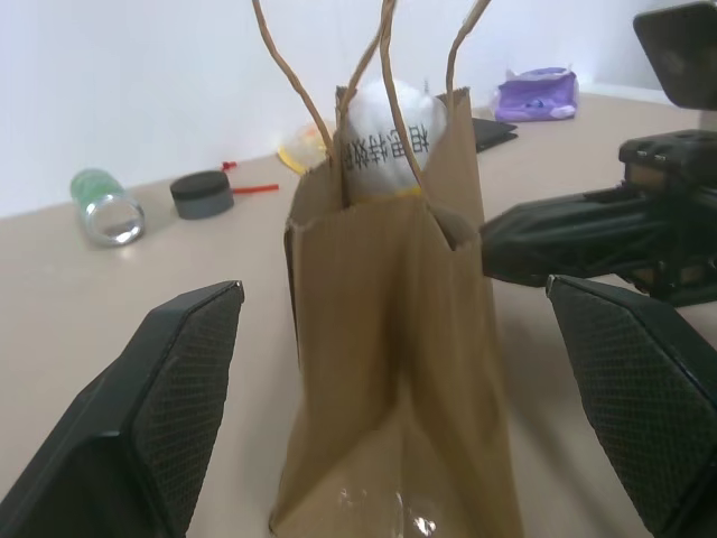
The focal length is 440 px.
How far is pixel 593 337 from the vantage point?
85 millimetres

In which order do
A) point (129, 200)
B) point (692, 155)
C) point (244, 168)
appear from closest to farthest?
point (692, 155) → point (129, 200) → point (244, 168)

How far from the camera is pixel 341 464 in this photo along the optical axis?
179 mm

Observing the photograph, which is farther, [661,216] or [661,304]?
[661,216]

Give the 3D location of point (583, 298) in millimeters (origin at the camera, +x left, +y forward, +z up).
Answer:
(-46, 90, -6)

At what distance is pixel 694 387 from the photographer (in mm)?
60

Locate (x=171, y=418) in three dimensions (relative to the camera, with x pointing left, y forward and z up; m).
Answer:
(0.028, 0.066, -0.022)

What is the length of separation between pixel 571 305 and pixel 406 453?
4.37 inches

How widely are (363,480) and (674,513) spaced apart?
0.132 meters

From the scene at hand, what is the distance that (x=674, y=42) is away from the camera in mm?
152

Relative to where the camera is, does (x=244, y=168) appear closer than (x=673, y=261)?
No

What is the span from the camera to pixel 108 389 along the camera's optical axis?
0.203 feet

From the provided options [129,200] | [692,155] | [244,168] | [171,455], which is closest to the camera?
[171,455]

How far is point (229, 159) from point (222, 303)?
1.983 feet

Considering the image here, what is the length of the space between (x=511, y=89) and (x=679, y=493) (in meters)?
0.717

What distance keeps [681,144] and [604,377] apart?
126mm

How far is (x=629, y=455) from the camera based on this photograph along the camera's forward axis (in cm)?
7.3

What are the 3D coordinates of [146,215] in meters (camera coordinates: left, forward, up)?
(0.251, 0.518, 0.065)

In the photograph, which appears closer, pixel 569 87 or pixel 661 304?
pixel 661 304

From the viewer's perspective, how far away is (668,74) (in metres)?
0.162

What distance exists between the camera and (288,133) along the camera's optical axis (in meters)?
0.663

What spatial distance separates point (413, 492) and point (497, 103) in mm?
651

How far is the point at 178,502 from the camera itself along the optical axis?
6.6 centimetres
